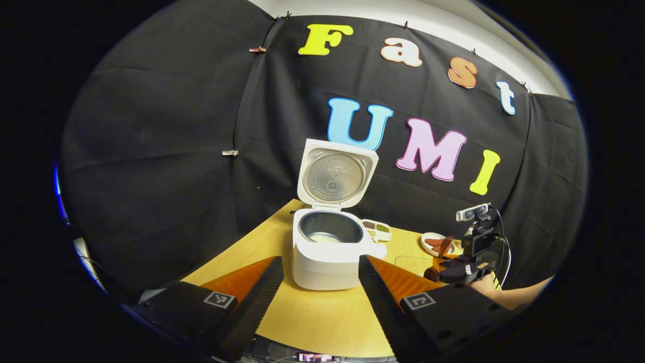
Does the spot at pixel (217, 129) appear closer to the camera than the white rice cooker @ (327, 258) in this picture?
No.

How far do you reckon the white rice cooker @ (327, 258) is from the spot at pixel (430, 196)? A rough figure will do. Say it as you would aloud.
Seventy-seven centimetres.

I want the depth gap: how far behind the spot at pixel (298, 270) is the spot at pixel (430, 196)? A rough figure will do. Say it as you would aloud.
Forty-seven centimetres.

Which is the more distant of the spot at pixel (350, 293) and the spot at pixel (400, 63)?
The spot at pixel (400, 63).

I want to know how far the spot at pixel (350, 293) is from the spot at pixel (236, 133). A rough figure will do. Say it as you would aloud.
Ninety-nine centimetres.

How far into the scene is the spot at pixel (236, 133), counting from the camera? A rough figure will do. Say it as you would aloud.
Eighty-eight centimetres.

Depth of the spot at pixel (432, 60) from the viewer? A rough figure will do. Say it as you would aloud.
Sixty-three centimetres.

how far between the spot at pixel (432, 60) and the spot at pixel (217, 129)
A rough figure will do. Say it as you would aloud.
One hundred twenty-six centimetres.

